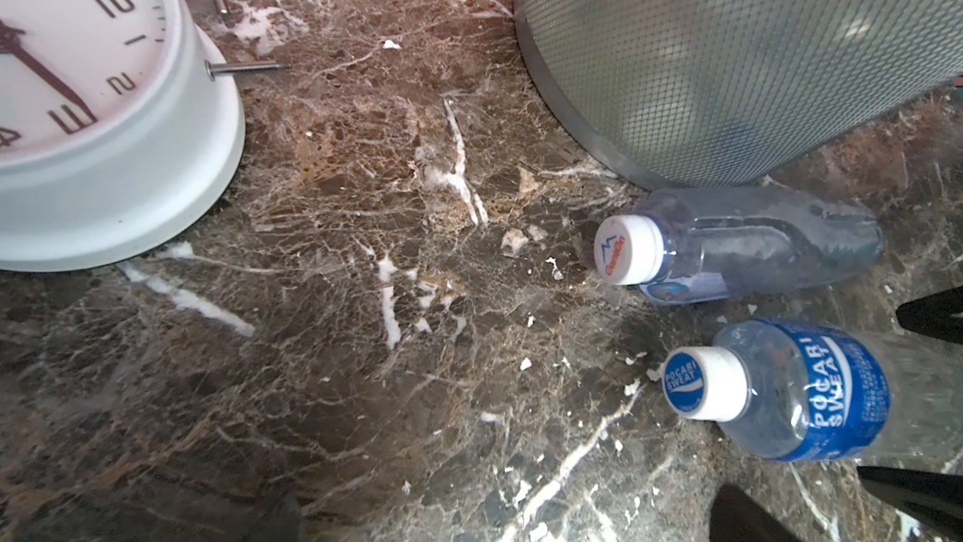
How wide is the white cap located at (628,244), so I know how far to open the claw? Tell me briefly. Probably around 3.3 cm.
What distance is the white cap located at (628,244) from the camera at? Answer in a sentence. I'd say 19.4 cm.
